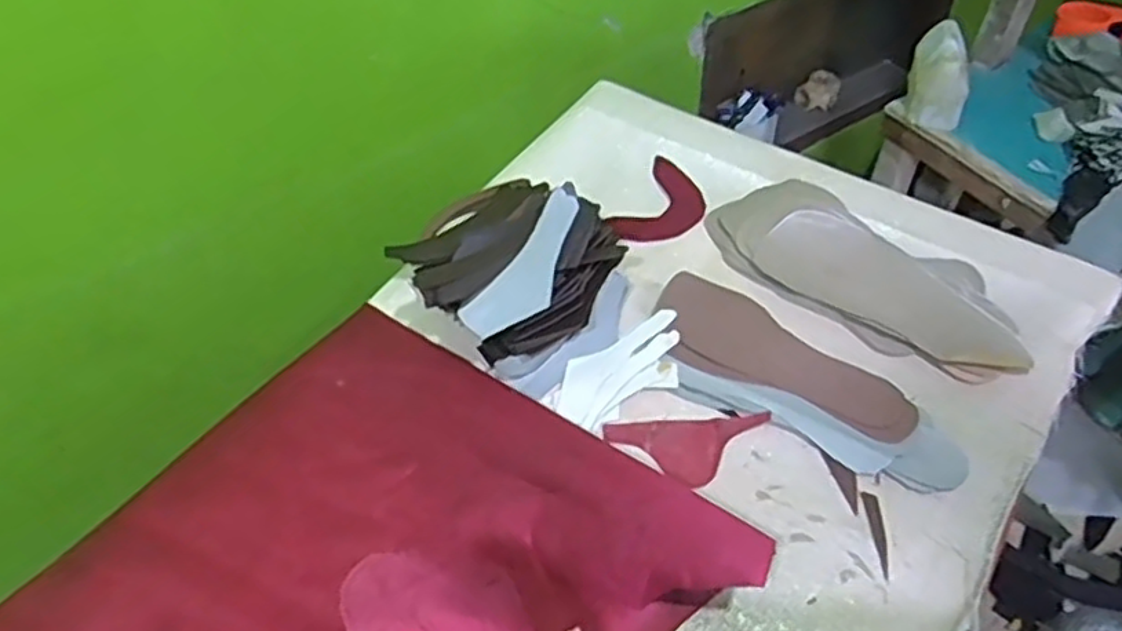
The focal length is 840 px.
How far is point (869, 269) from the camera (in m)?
0.816
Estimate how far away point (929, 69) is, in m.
1.138
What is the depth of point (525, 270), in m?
0.727
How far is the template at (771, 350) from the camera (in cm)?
77.2
